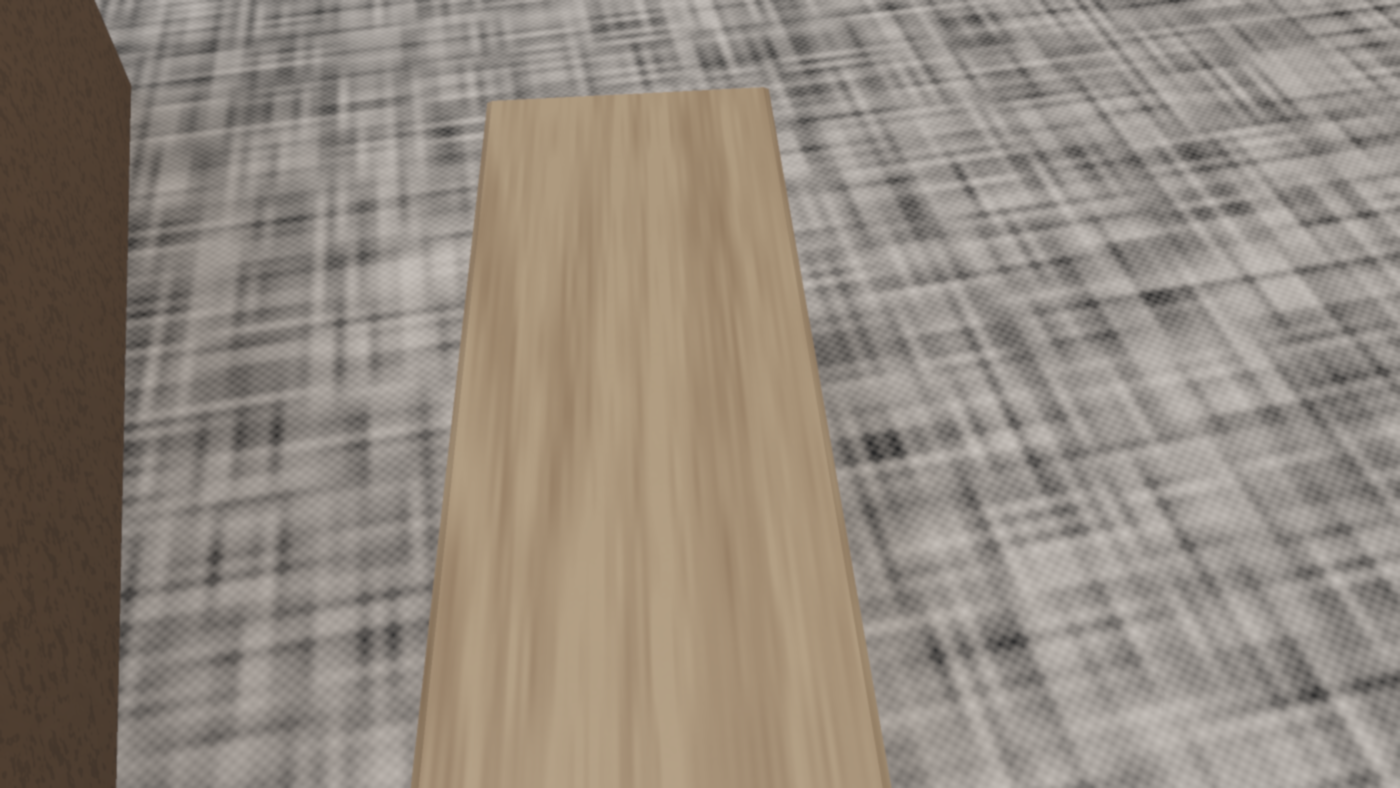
What's the depth of the spot at 856,646 in this frame, in inches?
Roughly 6.0 in.

What is the distance between the camera and the spot at 199,447, in inches?
Roughly 11.1 in from the viewpoint.

Verify: the spot at 294,566 has smaller depth from the camera than the spot at 621,89.
yes

